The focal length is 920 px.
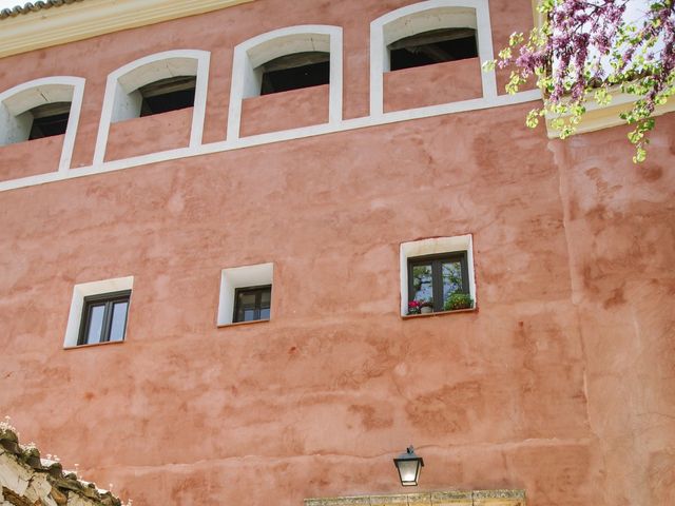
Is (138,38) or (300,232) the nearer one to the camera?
(300,232)

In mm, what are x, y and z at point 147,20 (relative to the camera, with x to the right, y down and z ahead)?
(-2874, -3511, 13930)

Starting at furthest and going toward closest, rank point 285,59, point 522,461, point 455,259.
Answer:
point 285,59, point 455,259, point 522,461

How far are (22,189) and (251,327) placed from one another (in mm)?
4499

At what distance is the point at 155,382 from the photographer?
10.7 m

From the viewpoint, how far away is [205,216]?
11.8 meters

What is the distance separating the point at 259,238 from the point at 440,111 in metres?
2.77

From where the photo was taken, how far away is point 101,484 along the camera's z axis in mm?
10258

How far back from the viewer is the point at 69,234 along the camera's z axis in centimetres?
1234

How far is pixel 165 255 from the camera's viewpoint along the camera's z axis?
11.7 metres

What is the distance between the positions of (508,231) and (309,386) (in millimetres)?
2841

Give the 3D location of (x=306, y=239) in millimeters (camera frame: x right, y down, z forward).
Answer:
(-377, -160, 11172)

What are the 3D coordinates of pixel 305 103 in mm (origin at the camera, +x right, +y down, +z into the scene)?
(-427, -1982, 12250)

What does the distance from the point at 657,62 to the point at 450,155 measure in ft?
11.5

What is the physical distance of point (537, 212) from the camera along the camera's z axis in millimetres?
10477

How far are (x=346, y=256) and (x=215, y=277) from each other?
1661 mm

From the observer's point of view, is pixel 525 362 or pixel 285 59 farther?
pixel 285 59

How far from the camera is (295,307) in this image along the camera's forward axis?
10727 mm

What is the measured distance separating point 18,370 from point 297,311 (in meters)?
3.64

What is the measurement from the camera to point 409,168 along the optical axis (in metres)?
11.3

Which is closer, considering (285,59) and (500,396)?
(500,396)

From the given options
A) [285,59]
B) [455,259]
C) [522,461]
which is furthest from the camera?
[285,59]

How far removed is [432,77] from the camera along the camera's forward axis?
1185cm
